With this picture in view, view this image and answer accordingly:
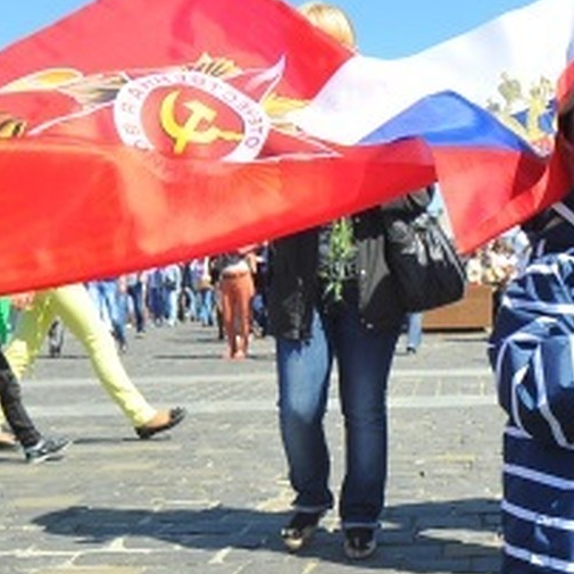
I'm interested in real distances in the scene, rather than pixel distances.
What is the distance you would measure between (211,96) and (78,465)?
570cm

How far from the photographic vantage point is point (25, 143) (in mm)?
2424

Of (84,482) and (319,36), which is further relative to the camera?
(84,482)

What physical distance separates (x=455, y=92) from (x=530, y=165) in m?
0.33

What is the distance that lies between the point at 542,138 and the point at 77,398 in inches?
428

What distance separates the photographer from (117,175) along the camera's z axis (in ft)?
7.87

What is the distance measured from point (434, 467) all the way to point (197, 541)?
2.03m

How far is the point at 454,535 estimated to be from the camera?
5325 mm

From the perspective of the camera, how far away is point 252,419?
10002mm

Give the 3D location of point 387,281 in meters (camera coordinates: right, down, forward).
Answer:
(0.38, -0.02, 4.89)

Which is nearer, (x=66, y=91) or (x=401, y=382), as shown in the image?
(x=66, y=91)

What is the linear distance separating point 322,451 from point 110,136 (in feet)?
9.87

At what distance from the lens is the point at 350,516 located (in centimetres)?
502

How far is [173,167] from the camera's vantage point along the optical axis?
2.46m

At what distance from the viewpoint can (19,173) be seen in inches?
94.4

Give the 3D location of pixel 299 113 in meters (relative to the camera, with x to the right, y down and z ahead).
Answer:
(0.03, -0.34, 2.58)

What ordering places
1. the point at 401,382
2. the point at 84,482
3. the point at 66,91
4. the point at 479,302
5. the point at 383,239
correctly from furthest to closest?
the point at 479,302 > the point at 401,382 > the point at 84,482 > the point at 383,239 > the point at 66,91

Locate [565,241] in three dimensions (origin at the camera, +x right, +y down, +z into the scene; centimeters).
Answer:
(47, -8, 215)

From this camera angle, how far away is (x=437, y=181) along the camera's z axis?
2.35m

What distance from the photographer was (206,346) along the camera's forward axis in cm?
2323

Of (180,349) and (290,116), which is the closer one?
(290,116)

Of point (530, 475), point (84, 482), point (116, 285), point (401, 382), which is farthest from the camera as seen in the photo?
point (116, 285)

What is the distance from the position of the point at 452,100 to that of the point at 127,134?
2.04ft
